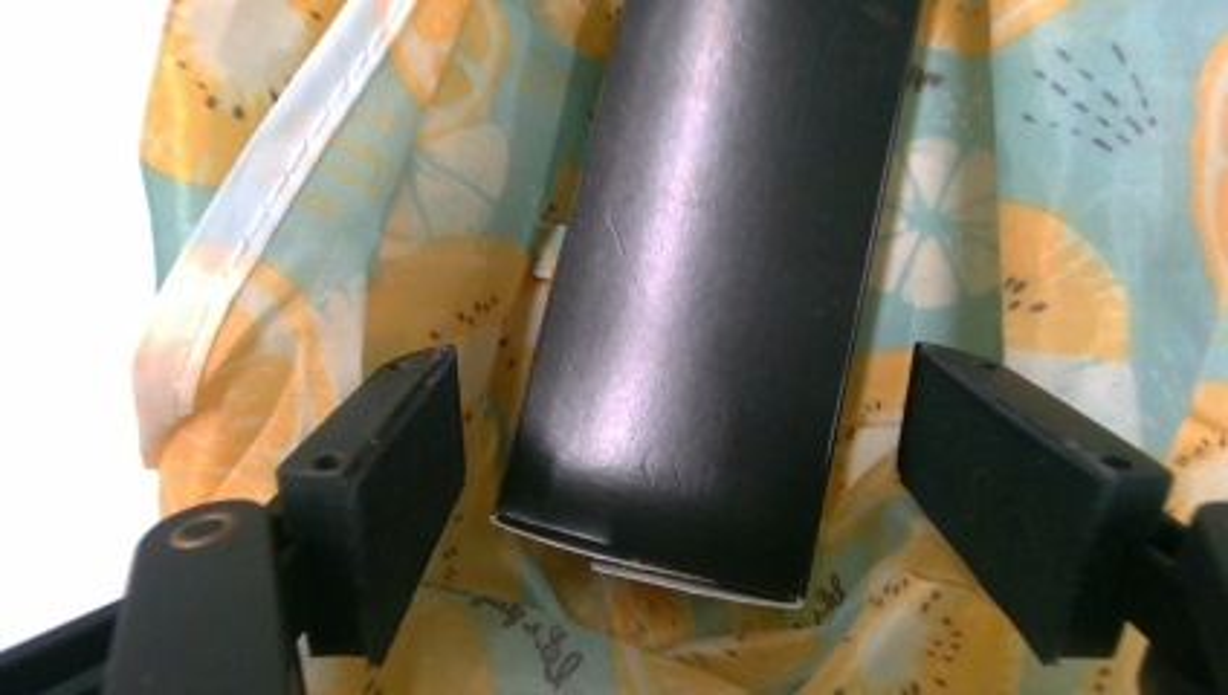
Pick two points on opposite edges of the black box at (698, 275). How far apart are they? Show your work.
True size ≈ 5.0 cm
Edge pixels: (562, 249), (858, 307)
Apparent size = √((858 − 562)² + (307 − 249)²) = 302 px
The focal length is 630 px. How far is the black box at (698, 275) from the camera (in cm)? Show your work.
Depth = focal length × true size / apparent size = 630 × 5.0 / 302 = 10.4 cm
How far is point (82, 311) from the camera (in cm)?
18.8
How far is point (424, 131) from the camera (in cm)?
10.6
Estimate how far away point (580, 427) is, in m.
0.107
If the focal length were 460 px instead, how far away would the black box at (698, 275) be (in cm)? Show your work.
Depth = focal length × true size / apparent size = 460 × 5.0 / 302 = 7.6 cm
